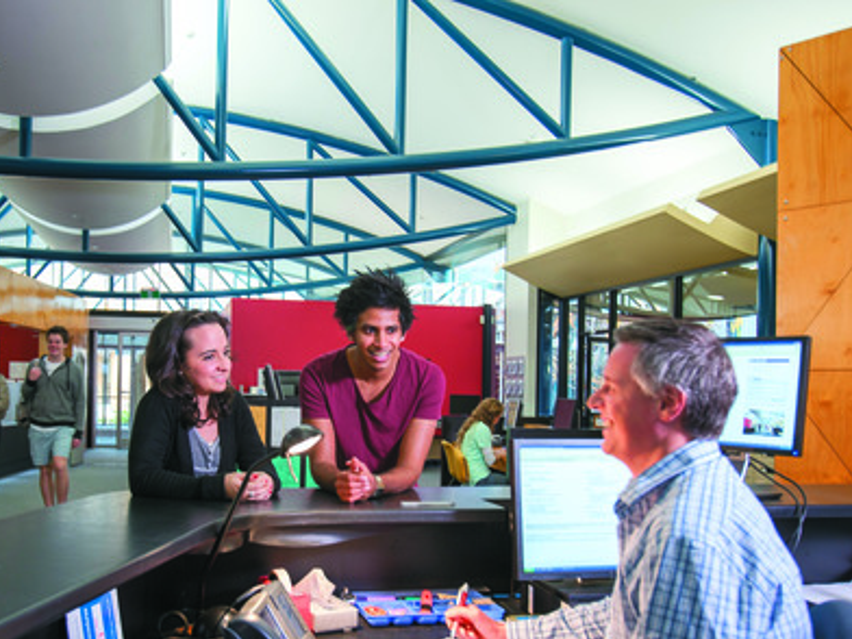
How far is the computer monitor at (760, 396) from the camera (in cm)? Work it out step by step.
Opposite edges: (768, 338), (768, 455)
Real span: about 38.7 cm
Apparent span = 455 - 338 = 117 px
Focal length: about 670 px
Distance from the camera = focal length * real span / apparent span = 670 * 38.7 / 117 = 221.6 cm
